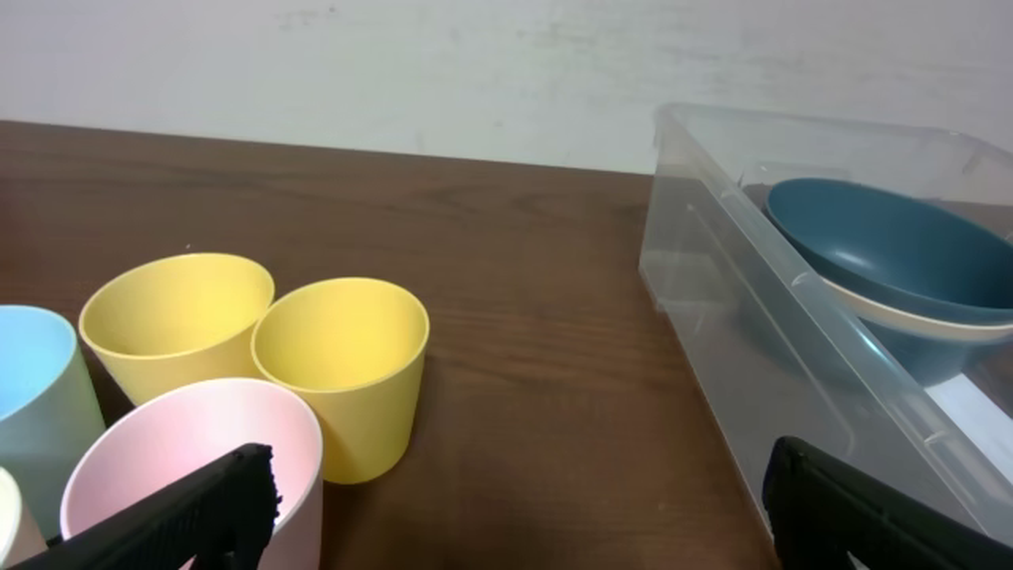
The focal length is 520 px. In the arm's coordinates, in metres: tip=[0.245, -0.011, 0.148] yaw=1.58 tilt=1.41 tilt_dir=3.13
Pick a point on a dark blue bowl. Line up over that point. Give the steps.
Dark blue bowl: at (898, 250)
Spot straight below the gripper: below the picture
Offset right in the picture ≈ 0.319 m
Offset up in the picture ≈ 0.286 m
Picture right, in the arm's axes = (cos(yaw), sin(yaw)) = (cos(1.58), sin(1.58)) = (-0.009, 1.000)
Picture up, in the arm's axes = (-sin(yaw), cos(yaw)) = (-1.000, -0.009)
Move = offset right · picture right + offset up · picture up = 0.319 · (-0.009, 1.000) + 0.286 · (-1.000, -0.009) = (-0.289, 0.316) m
Target = tip + move = (0.245, -0.011) + (-0.289, 0.316) = (-0.044, 0.305) m
Distance to move = √((-0.289)² + 0.316²) = 0.428 m
Already lined up (within 0.02 m)? 0.428 ≥ 0.02, so no
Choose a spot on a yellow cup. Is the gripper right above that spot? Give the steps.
Yellow cup: at (342, 333)
Spot straight below the gripper: below the picture
Offset right in the picture ≈ -0.076 m
Offset up in the picture ≈ 0.150 m
Picture right, in the arm's axes = (cos(yaw), sin(yaw)) = (cos(1.58), sin(1.58)) = (-0.009, 1.000)
Picture up, in the arm's axes = (-sin(yaw), cos(yaw)) = (-1.000, -0.009)
Move = offset right · picture right + offset up · picture up = -0.076 · (-0.009, 1.000) + 0.150 · (-1.000, -0.009) = (-0.149, -0.077) m
Target = tip + move = (0.245, -0.011) + (-0.149, -0.077) = (0.096, -0.088) m
Distance to move = √((-0.149)² + (-0.077)²) = 0.168 m
Lined up (within 0.02 m)? 0.168 ≥ 0.02, so no
